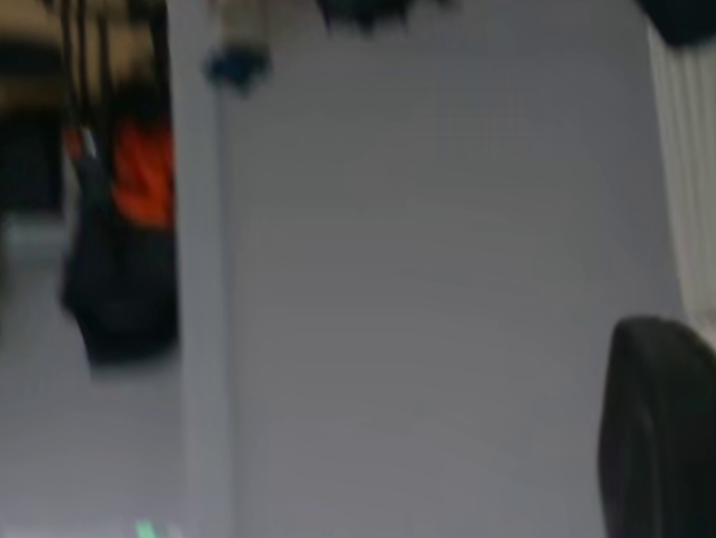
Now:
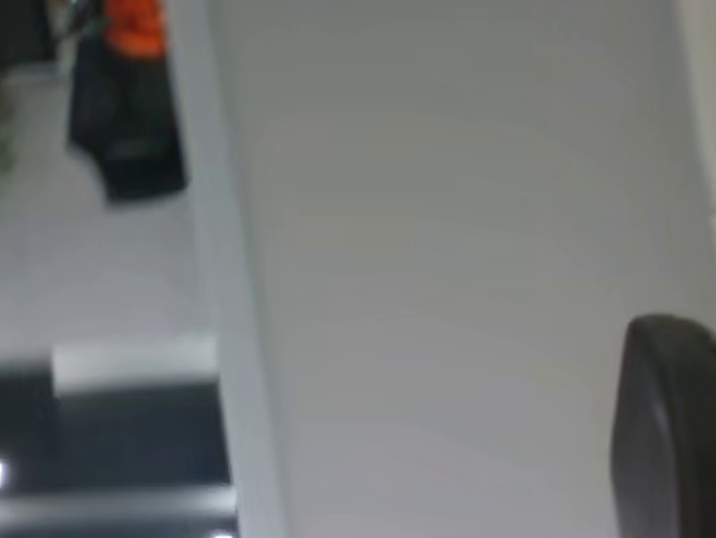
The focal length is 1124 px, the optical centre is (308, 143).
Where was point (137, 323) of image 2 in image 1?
[103, 512]
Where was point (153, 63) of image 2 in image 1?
[159, 233]
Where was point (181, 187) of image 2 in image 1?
[165, 360]
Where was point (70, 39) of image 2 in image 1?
[77, 198]
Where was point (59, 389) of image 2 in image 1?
out of view
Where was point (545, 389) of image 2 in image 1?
[524, 524]
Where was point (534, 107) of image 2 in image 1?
[522, 234]
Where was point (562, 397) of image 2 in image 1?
[541, 533]
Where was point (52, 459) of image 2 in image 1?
out of view
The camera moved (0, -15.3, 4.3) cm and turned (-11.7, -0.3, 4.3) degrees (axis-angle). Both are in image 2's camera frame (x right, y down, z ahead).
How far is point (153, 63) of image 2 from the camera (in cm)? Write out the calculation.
Same point in image 1: (159, 233)
Lens distortion: small
Corrected for the turn = (159, 233) rotated by (11.7, 0.3, -4.3) degrees = (163, 14)
Parallax in y = 14 - 63 = -49 px
Pixels from centre = 14 - 143 = -129 px
Depth = (focal length * move down - pixels from centre * move ahead) / parallax = (1124 * (-15.3) - (-129) * 4.3) / (-49) = (-17197.2 - (-554.7)) / (-49) = -16642.5 / (-49) = 339.6 cm
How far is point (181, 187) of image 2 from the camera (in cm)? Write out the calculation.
Same point in image 1: (165, 360)
Lens distortion: small
Corrected for the turn = (165, 360) rotated by (11.7, 0.3, -4.3) degrees = (181, 138)
Parallax in y = 138 - 187 = -49 px
Pixels from centre = 138 - 143 = -5 px
Depth = (focal length * move down - pixels from centre * move ahead) / parallax = (1124 * (-15.3) - (-5) * 4.3) / (-49) = (-17197.2 - (-21.5)) / (-49) = -17175.7 / (-49) = 350.5 cm
